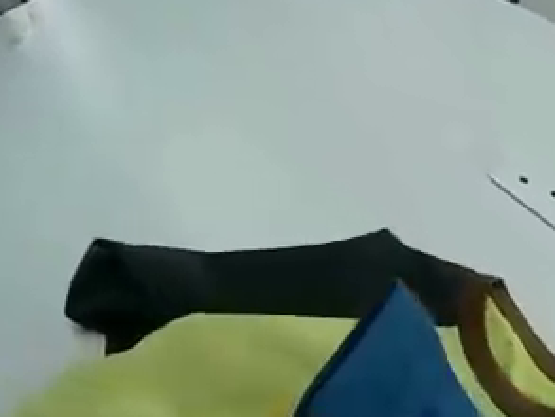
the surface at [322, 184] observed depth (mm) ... 334
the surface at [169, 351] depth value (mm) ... 233
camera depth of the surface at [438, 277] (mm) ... 260
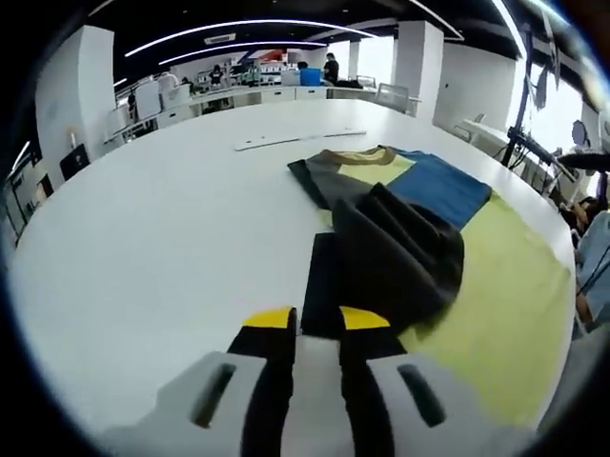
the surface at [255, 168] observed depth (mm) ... 273
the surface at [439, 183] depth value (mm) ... 252
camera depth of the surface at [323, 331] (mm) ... 112
